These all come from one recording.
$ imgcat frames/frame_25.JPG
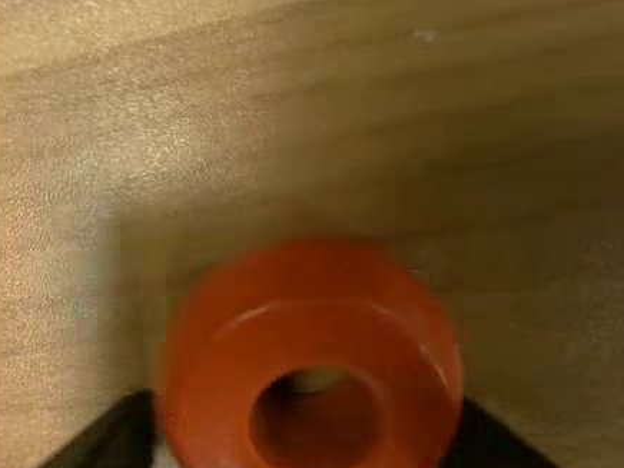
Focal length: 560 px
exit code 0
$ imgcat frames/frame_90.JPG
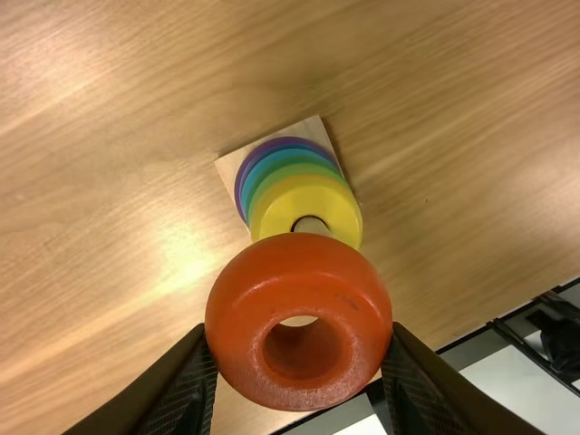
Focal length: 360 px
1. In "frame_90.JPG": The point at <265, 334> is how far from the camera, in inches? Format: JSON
{"result_in": 3.0}
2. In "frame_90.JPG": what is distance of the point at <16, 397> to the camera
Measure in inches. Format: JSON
{"result_in": 12.1}
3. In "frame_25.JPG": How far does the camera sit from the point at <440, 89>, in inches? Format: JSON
{"result_in": 3.2}
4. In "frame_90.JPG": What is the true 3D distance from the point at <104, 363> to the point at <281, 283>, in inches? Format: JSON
{"result_in": 12.2}
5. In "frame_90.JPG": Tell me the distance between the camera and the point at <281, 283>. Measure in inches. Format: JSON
{"result_in": 2.8}
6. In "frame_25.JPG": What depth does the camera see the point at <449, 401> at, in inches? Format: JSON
{"result_in": 2.9}
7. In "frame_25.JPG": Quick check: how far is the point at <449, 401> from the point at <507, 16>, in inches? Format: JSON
{"result_in": 2.1}
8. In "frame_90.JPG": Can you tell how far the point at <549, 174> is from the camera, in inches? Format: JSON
{"result_in": 12.1}
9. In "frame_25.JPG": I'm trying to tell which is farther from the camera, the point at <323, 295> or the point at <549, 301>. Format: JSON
{"result": "point at <549, 301>"}
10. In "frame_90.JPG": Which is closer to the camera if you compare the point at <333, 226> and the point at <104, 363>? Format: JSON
{"result": "point at <333, 226>"}
